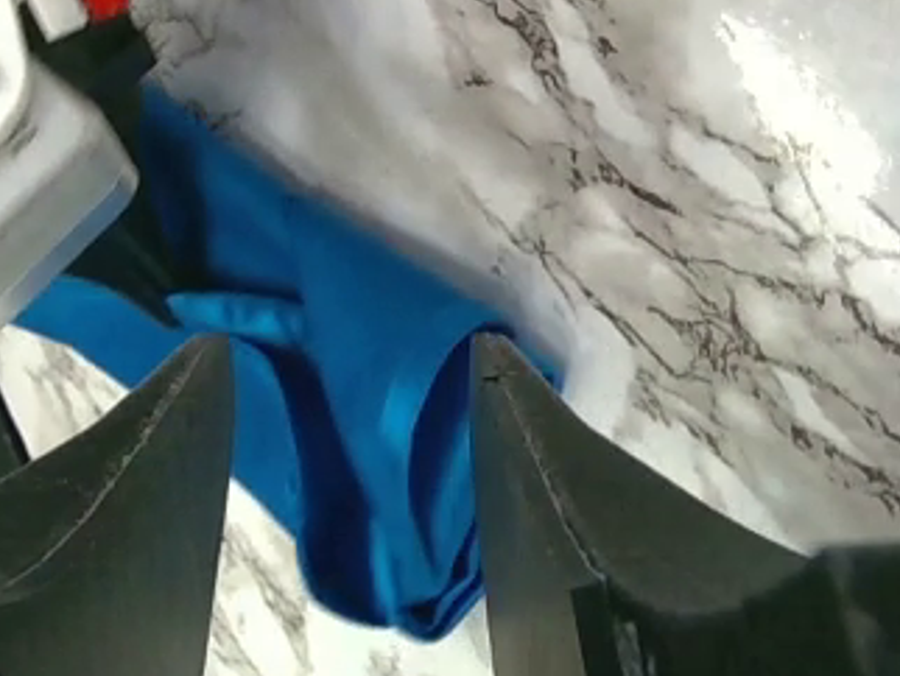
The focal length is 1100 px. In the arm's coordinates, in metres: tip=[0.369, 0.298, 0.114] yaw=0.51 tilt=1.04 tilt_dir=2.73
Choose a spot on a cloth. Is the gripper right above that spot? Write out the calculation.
Cloth: at (345, 333)
Spot straight below the gripper: (712, 271)
Error right in the picture ≈ -0.080 m
Error up in the picture ≈ -0.020 m
Picture right, in the arm's axes = (cos(yaw), sin(yaw)) = (cos(0.51), sin(0.51)) = (0.873, 0.488)
Picture up, in the arm's axes = (-sin(yaw), cos(yaw)) = (-0.488, 0.873)
Move = error right × picture right + error up × picture up = -0.080 × (0.873, 0.488) + (-0.020) × (-0.488, 0.873) = (-0.060, -0.056) m
New position = tip + move = (0.369, 0.298) + (-0.060, -0.056) = (0.309, 0.242) m
Distance to move = √((-0.060)² + (-0.056)²) = 0.082 m
Lined up (within 0.02 m)? 0.082 ≥ 0.02, so no
